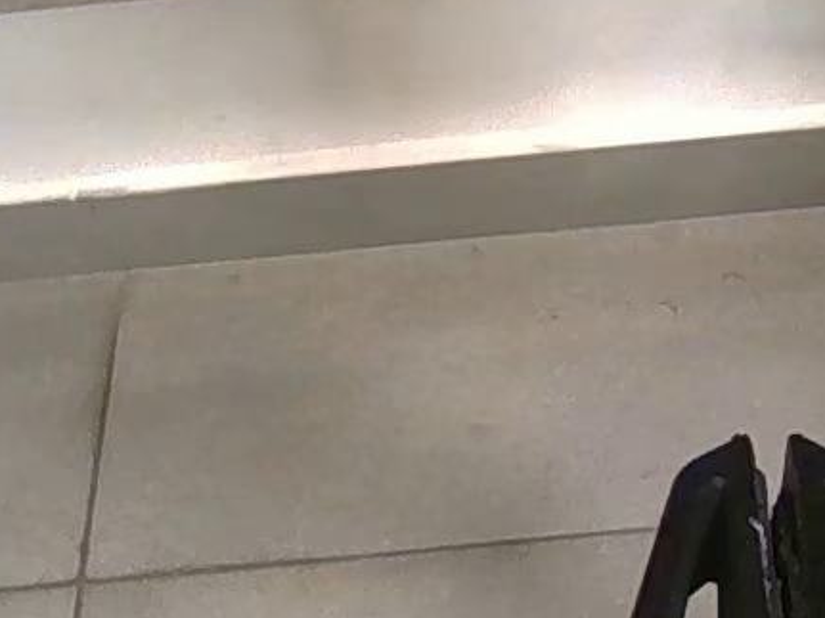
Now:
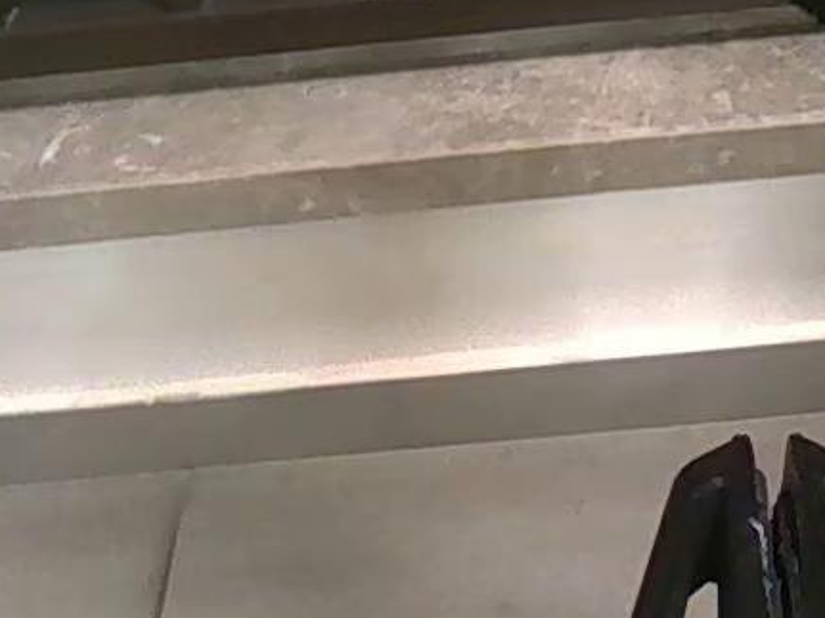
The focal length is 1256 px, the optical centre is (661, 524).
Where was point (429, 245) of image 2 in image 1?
[378, 16]
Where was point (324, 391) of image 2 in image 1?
[268, 184]
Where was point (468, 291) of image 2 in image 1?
[425, 70]
